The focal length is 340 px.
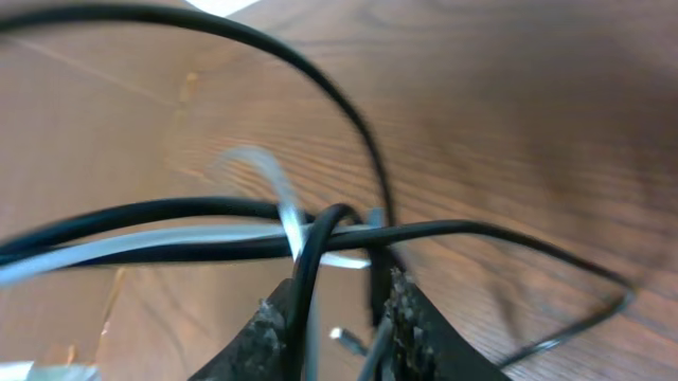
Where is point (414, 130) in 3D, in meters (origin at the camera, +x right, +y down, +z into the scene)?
(0.069, -0.051, 0.302)

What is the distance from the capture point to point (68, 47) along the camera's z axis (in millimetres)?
644

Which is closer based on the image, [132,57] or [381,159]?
[381,159]

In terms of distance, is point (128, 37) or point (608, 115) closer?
point (608, 115)

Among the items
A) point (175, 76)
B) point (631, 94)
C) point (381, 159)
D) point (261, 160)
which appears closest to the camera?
point (631, 94)

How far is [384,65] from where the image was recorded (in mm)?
352

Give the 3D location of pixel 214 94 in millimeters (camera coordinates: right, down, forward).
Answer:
(-234, -181, 661)

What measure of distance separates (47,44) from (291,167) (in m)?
0.573

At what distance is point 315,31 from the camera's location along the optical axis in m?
0.466

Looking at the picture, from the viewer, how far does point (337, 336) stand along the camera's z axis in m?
0.297

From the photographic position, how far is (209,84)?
0.702 m

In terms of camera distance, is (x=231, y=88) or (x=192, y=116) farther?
(x=192, y=116)

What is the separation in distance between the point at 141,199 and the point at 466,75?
74.7 cm

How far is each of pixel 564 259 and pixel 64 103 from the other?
827 millimetres

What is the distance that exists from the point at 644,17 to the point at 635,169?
96 mm

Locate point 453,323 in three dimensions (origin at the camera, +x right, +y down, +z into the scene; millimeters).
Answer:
(81, 92, 233)

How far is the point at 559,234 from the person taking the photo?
0.205 metres

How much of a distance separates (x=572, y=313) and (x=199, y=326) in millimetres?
439

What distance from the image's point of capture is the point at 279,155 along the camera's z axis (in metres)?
0.443

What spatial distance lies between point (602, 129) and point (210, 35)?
799 millimetres

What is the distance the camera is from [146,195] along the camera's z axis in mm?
778

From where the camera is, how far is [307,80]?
1.455 feet

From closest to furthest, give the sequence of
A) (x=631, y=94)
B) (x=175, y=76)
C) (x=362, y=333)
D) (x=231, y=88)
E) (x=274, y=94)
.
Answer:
1. (x=631, y=94)
2. (x=362, y=333)
3. (x=274, y=94)
4. (x=231, y=88)
5. (x=175, y=76)
